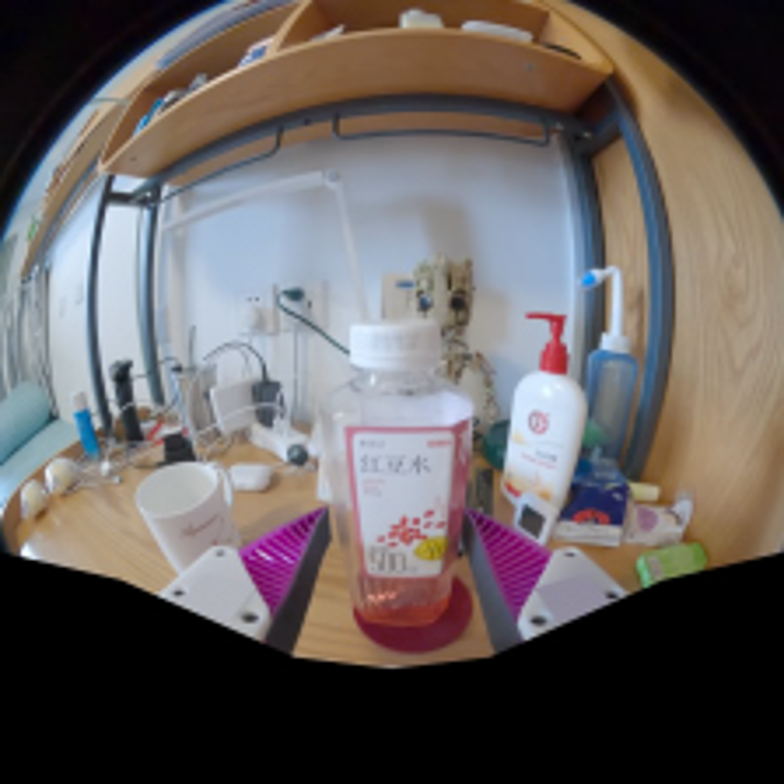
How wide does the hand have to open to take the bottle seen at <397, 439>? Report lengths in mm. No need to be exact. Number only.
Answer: 61
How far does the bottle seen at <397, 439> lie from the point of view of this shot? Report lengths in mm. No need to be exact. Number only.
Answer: 116
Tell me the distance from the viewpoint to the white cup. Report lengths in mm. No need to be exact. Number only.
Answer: 154
